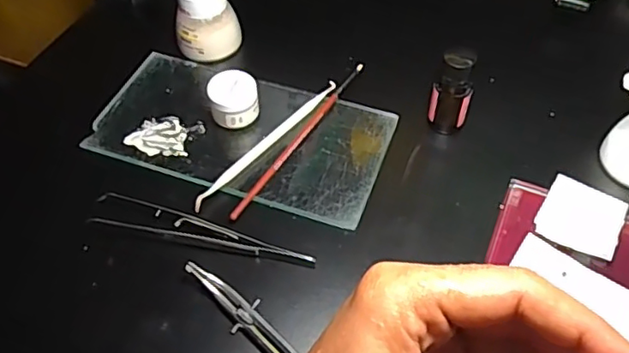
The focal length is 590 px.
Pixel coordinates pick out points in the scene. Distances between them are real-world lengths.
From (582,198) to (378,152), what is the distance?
129 millimetres

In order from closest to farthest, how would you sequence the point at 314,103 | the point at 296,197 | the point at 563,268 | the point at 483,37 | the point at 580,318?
the point at 580,318 → the point at 563,268 → the point at 296,197 → the point at 314,103 → the point at 483,37

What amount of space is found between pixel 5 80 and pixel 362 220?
0.523 meters

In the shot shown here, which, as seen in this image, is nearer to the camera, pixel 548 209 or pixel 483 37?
pixel 548 209

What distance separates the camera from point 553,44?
465 mm

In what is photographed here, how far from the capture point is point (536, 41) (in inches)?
18.49

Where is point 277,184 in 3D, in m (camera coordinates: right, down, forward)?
(-0.024, 0.005, 0.378)

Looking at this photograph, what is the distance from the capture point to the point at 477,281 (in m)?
0.191

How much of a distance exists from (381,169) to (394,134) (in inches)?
1.29

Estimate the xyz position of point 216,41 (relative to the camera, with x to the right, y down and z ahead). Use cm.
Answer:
(-7.5, -10.3, 45.0)

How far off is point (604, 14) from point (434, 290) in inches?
15.54

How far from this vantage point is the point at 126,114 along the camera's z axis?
0.421 m

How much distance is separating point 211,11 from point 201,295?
0.217 m

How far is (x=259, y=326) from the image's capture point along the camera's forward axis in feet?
1.053

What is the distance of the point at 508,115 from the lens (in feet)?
1.379

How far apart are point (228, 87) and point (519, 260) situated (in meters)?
0.212

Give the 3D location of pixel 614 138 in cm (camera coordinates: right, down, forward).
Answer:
(19.5, -2.5, 38.3)

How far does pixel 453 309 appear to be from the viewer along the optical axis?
190 millimetres

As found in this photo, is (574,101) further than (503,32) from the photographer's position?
No

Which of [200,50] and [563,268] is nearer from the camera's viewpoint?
[563,268]

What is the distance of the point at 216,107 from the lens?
392 mm

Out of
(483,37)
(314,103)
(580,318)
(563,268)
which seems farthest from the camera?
(483,37)

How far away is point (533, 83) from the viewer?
0.439m
